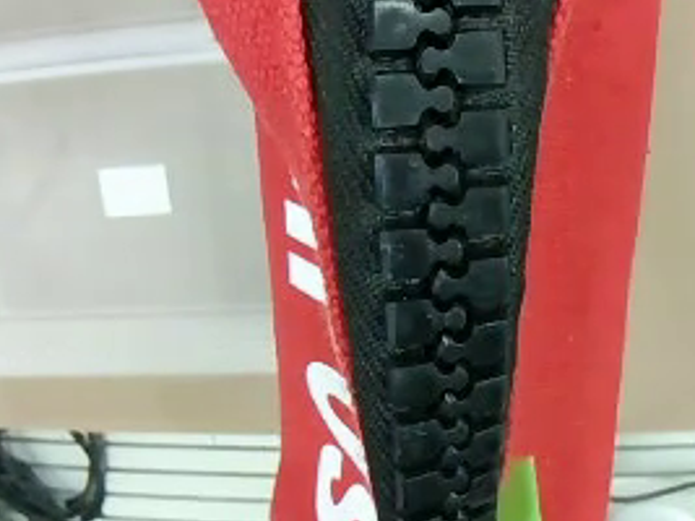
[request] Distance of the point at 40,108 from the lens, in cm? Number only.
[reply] 64.6
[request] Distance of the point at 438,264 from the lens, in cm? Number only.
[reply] 8.9
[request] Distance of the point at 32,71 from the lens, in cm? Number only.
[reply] 60.7
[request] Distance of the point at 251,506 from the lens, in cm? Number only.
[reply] 91.4
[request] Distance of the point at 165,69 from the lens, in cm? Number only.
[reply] 62.3
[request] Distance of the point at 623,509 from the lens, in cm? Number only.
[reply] 83.2
